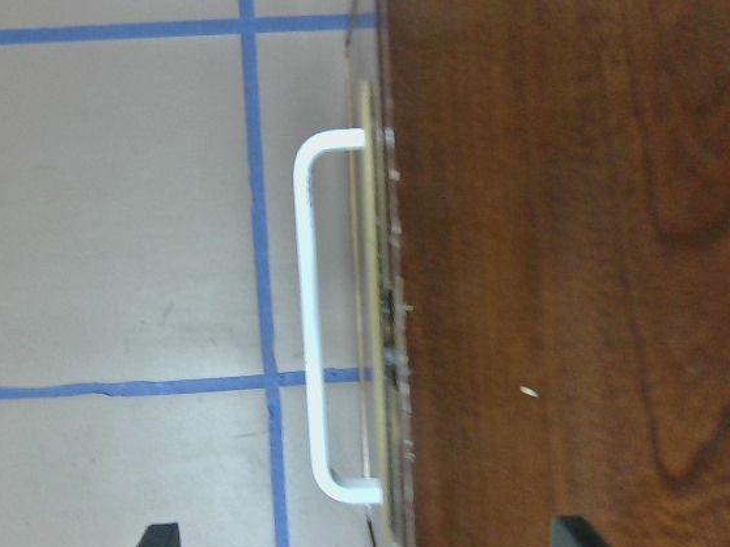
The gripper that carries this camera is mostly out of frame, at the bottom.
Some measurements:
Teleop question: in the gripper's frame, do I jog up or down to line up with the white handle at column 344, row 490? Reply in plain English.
In the gripper frame, pointing straight at the white handle at column 344, row 490 requires the gripper to move down.
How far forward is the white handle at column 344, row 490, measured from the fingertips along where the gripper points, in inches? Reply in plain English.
The white handle at column 344, row 490 lies ahead of the gripper tips, along the gripper axis, by 4.7 inches.
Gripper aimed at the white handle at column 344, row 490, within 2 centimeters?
No.
